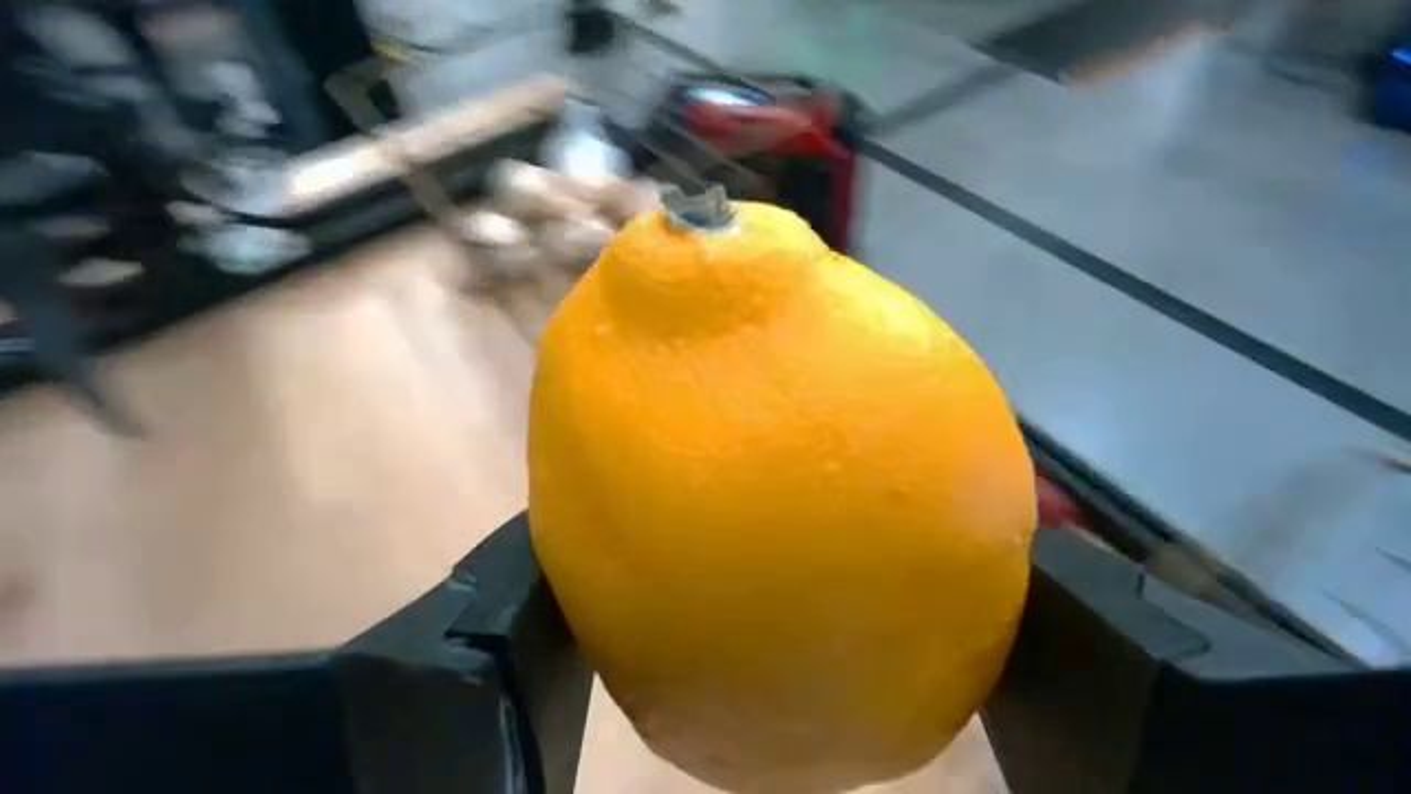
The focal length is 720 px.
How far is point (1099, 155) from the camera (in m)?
2.083
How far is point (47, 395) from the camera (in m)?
0.509
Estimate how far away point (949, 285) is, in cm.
175.9
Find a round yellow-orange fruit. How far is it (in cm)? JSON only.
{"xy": [774, 497], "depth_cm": 6.7}
